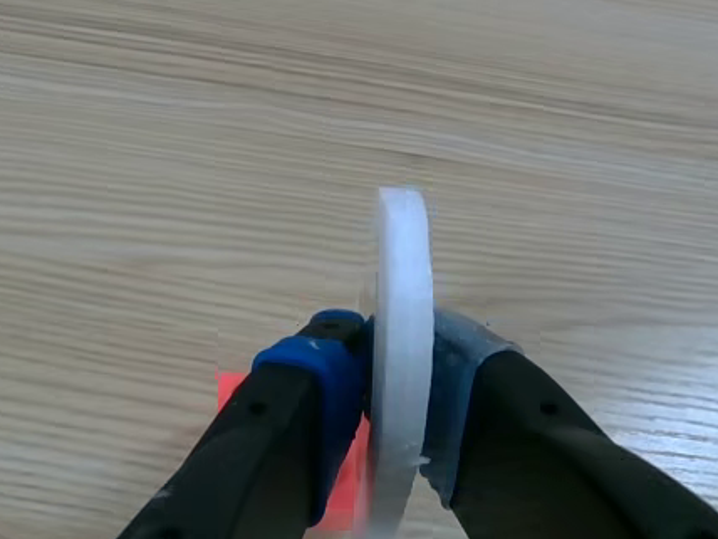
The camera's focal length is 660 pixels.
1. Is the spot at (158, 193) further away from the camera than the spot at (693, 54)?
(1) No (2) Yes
(1)
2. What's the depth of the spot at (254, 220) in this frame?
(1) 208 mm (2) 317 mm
(1)
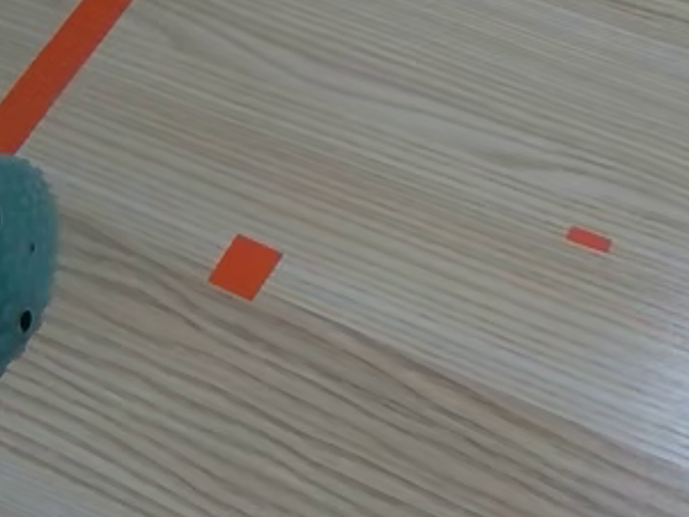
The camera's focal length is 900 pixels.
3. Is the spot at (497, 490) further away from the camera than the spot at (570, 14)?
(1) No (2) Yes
(1)
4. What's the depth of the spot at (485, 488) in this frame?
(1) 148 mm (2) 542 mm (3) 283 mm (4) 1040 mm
(3)
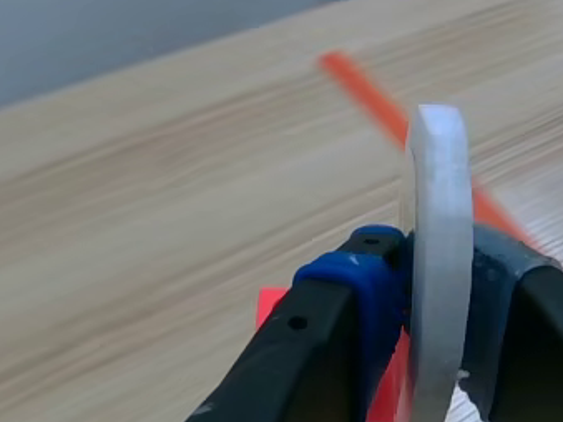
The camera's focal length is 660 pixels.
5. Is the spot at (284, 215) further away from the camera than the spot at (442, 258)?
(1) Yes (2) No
(1)
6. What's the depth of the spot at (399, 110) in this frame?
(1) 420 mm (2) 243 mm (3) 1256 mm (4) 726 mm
(1)
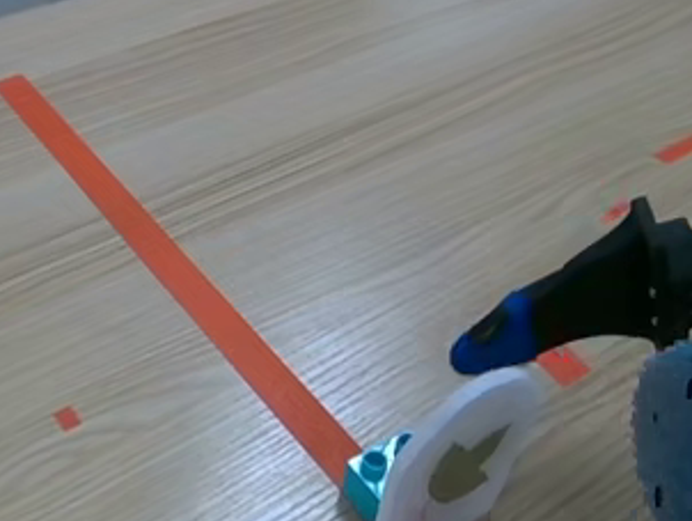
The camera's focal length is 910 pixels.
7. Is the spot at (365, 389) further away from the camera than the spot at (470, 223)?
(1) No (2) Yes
(1)
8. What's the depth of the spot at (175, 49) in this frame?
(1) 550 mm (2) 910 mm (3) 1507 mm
(1)
